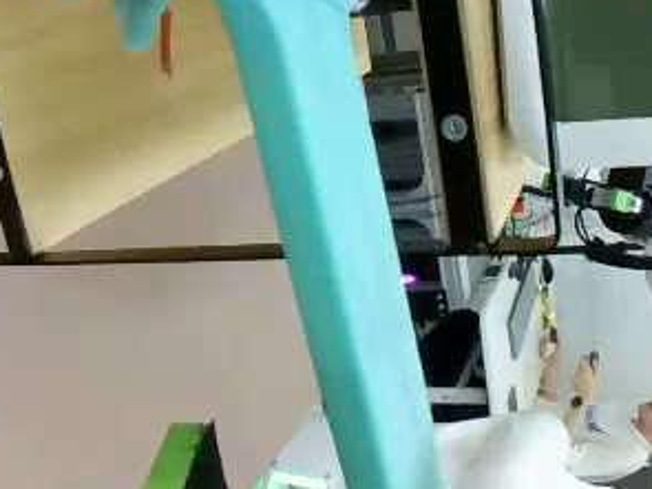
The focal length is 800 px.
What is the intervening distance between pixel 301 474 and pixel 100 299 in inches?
22.15

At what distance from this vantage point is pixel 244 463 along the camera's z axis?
75.6 cm

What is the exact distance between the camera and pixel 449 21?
0.212m

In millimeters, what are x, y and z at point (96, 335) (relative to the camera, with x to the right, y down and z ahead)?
(-169, 67, 572)

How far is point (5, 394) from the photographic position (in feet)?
1.596

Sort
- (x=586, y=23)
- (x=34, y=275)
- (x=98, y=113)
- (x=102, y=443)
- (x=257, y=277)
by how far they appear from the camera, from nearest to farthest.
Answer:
(x=586, y=23), (x=98, y=113), (x=34, y=275), (x=102, y=443), (x=257, y=277)

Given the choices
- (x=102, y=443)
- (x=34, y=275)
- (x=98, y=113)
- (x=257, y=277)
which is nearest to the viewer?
(x=98, y=113)

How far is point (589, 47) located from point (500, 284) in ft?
7.088

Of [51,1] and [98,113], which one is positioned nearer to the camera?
[51,1]

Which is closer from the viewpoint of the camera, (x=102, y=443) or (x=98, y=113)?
(x=98, y=113)

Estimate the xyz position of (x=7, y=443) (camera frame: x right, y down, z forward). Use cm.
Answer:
(-20.8, 13.0, 48.4)

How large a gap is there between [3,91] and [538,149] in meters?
0.197

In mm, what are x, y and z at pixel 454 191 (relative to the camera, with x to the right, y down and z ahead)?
(37, -15, 228)

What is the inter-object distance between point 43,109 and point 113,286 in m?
0.300

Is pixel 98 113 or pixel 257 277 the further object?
pixel 257 277

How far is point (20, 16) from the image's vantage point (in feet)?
0.960

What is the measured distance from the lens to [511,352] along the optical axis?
7.951ft

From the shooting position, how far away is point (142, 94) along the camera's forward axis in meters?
0.367

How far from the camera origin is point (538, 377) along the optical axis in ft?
9.050

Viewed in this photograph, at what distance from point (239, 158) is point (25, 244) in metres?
0.473

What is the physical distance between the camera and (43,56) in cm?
30.5

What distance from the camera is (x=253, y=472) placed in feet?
2.537

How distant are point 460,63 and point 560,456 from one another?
0.854m
